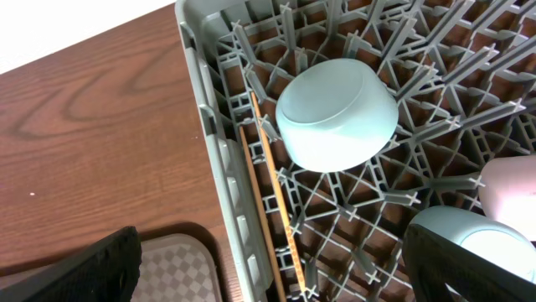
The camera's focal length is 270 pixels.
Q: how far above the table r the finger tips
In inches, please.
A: roughly 9.7 inches
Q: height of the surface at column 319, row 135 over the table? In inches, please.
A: roughly 4.4 inches
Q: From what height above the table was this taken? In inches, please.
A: roughly 13.6 inches
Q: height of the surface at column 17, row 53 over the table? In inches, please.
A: roughly 0.8 inches
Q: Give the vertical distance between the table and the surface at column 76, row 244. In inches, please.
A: roughly 0.0 inches
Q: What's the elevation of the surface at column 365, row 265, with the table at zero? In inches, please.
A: roughly 0.9 inches
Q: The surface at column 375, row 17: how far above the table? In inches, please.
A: roughly 1.0 inches
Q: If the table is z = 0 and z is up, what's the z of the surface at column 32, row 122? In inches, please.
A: roughly 0.0 inches
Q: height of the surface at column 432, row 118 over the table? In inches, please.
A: roughly 0.9 inches
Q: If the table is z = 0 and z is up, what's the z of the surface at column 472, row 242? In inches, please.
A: roughly 5.0 inches
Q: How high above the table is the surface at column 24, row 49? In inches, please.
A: roughly 1.0 inches
